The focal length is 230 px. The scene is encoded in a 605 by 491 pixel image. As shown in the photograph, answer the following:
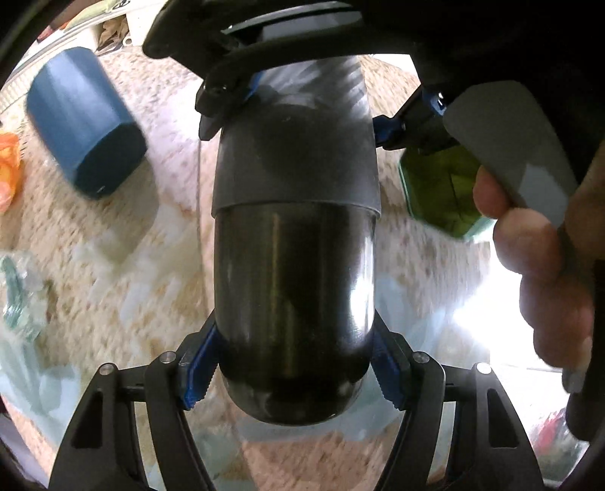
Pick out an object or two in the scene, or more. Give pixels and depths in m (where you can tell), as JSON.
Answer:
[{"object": "speckled table", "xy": [159, 242], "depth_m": 0.121}, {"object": "blue cup", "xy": [85, 127]}, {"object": "dark cup", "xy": [295, 242], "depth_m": 0.071}]

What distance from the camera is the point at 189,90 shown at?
5.20 inches

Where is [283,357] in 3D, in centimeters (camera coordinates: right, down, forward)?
(-0.5, 3.6, 7.3)

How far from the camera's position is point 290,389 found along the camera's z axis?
7.3cm

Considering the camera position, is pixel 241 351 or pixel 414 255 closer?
pixel 241 351

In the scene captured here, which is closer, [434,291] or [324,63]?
[324,63]

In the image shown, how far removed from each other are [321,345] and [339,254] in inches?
1.22

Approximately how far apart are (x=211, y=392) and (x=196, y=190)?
0.128 metres

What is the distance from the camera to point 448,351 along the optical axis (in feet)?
0.584

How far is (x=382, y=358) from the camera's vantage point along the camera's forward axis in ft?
0.266

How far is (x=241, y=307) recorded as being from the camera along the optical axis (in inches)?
3.04

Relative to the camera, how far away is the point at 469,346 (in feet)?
0.622

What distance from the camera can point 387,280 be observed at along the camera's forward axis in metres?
0.162

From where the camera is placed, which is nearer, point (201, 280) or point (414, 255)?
point (201, 280)

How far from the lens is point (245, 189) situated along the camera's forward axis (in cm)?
7.2

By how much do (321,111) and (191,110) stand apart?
11.8cm

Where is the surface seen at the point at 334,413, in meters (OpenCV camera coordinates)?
(0.015, 0.068, 0.079)

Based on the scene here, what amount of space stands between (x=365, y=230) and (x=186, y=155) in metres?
0.122
